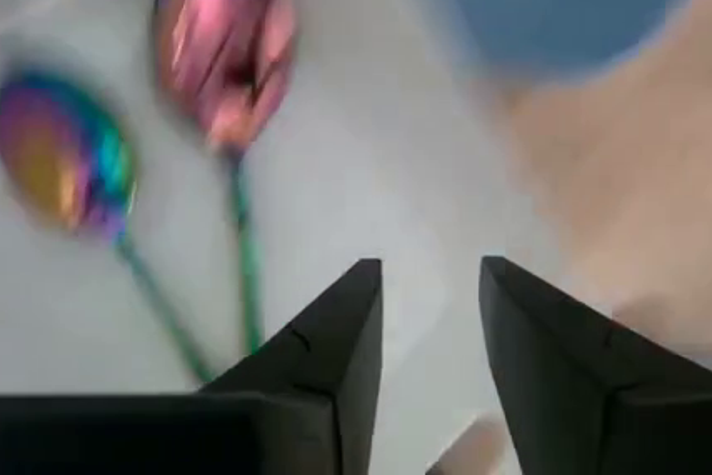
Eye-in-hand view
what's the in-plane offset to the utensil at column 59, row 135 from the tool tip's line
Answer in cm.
Left by 9.8 centimeters / up by 1.6 centimeters.
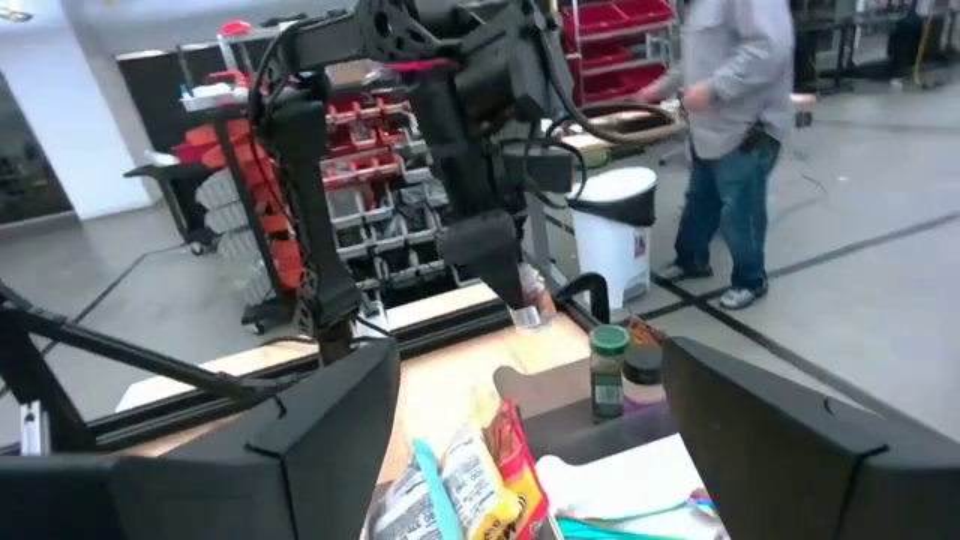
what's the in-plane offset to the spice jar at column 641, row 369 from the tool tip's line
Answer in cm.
Right by 14.3 centimeters / down by 19.7 centimeters.
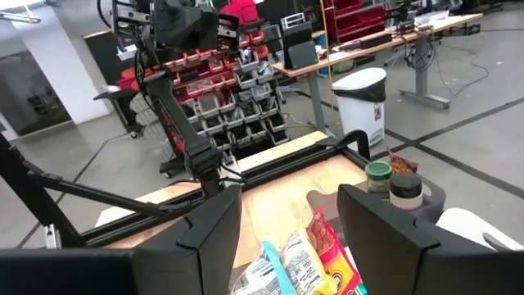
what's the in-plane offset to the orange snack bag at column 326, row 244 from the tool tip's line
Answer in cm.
Right by 7.2 centimeters / down by 18.3 centimeters.
